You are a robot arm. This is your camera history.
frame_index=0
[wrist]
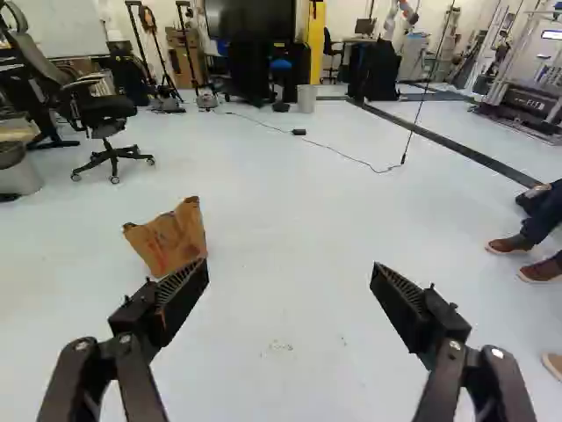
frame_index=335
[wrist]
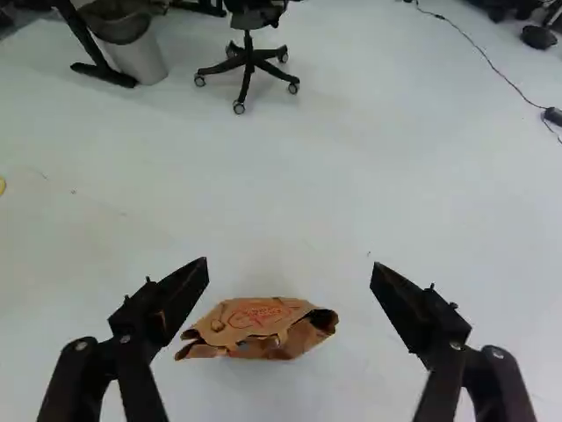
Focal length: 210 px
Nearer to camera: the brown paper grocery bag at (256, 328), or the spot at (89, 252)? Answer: the brown paper grocery bag at (256, 328)
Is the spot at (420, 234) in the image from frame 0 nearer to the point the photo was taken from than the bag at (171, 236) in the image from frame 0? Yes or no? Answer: no
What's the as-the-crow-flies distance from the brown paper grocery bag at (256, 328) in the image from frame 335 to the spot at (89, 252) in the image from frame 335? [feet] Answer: approx. 2.9 ft
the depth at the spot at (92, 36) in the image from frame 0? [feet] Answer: approx. 10.9 ft
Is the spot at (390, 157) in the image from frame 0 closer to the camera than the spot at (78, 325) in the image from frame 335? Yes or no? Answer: no
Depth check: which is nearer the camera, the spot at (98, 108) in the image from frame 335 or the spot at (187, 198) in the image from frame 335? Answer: the spot at (187, 198) in the image from frame 335
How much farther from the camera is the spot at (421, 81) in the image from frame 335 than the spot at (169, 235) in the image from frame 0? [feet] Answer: 1.3 ft
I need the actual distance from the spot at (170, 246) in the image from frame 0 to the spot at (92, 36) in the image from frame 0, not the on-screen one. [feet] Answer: approx. 15.6 ft
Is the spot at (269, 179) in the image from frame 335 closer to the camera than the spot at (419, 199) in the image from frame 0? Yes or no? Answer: yes
